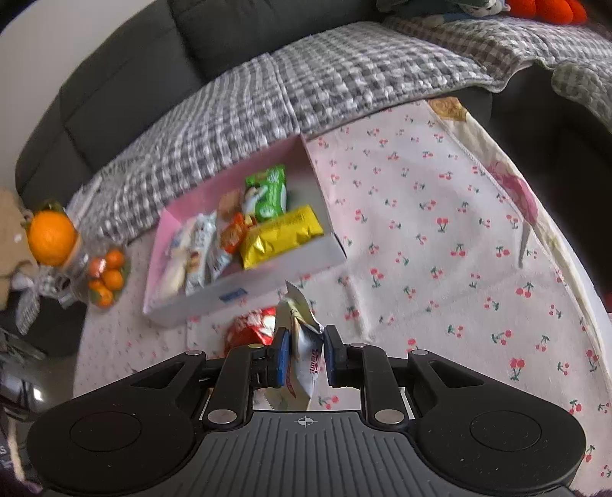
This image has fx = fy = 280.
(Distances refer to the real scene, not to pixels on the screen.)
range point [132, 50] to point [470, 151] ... 100.6 cm
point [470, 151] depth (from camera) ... 28.5 cm
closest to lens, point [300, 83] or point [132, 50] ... point [300, 83]
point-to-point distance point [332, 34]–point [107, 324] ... 82.6 cm
